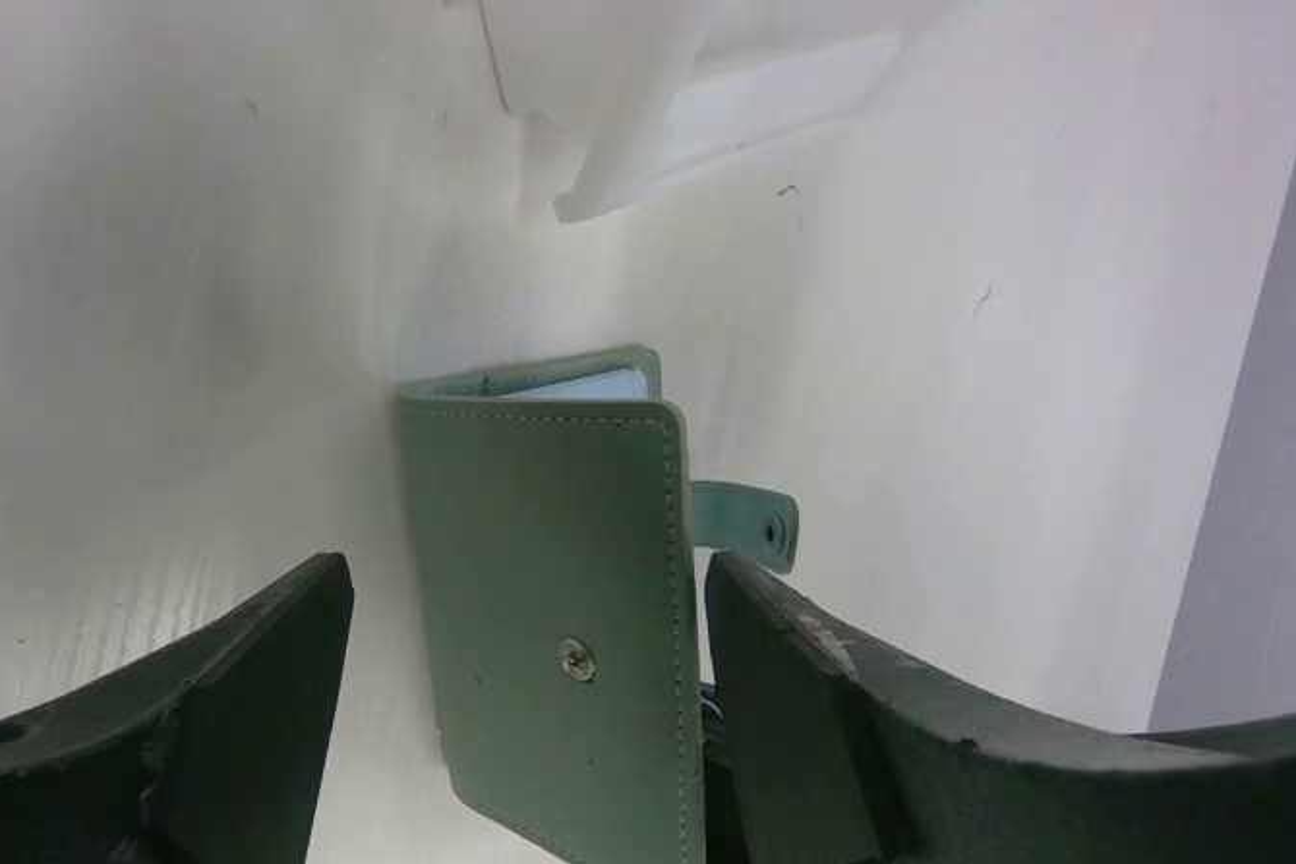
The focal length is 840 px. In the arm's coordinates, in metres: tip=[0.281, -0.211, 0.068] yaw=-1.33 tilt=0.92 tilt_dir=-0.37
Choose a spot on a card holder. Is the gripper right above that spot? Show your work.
Card holder: at (561, 513)
Going straight down, the gripper lands at: (376, 512)
Offset right in the picture ≈ 0.015 m
Offset up in the picture ≈ 0.007 m
Picture right, in the arm's axes = (cos(yaw), sin(yaw)) = (cos(-1.33), sin(-1.33)) = (0.238, -0.971)
Picture up, in the arm's axes = (-sin(yaw), cos(yaw)) = (0.971, 0.238)
Move = offset right * picture right + offset up * picture up = 0.015 * (0.238, -0.971) + 0.007 * (0.971, 0.238) = (0.010, -0.013) m
Goal = tip + move = (0.281, -0.211) + (0.010, -0.013) = (0.291, -0.224) m
Length of the move = sqrt(0.010^2 + (-0.013)^2) = 0.016 m
Lined up (within 0.02 m)? 0.016 < 0.02, so yes
